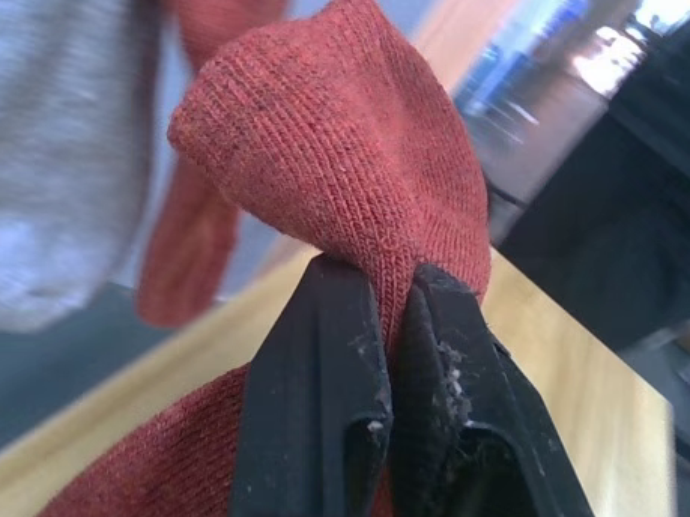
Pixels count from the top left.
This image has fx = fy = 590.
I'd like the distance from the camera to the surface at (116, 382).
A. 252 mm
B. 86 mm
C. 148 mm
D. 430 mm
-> A
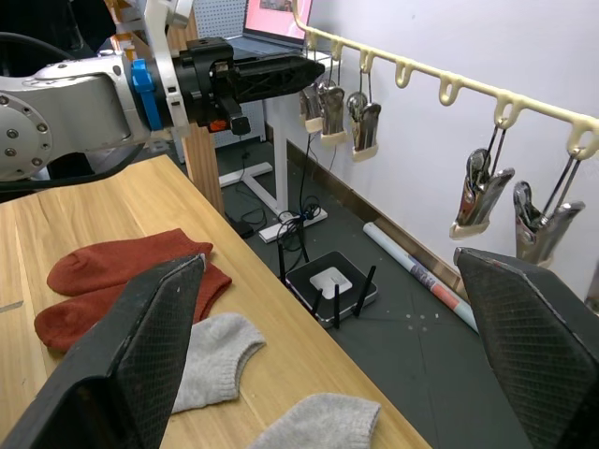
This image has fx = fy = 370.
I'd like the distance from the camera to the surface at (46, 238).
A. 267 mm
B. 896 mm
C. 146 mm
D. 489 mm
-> D
